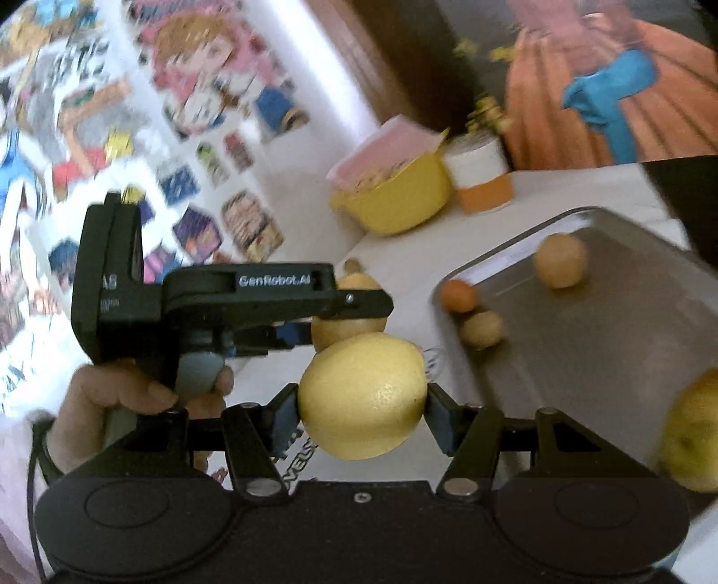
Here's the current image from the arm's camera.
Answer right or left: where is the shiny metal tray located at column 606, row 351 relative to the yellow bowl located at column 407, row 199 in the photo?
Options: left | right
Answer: right
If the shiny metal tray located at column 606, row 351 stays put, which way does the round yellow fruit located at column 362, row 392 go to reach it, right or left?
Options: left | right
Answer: right
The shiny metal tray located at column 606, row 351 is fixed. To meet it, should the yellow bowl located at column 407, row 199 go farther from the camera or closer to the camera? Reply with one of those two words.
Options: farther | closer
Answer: closer
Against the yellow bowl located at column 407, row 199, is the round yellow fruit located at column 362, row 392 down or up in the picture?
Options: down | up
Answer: down
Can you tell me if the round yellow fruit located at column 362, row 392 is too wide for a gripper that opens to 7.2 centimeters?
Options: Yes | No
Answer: No
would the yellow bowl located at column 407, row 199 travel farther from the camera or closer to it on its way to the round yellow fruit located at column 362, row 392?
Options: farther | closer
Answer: closer
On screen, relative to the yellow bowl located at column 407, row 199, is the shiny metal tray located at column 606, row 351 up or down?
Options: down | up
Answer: down
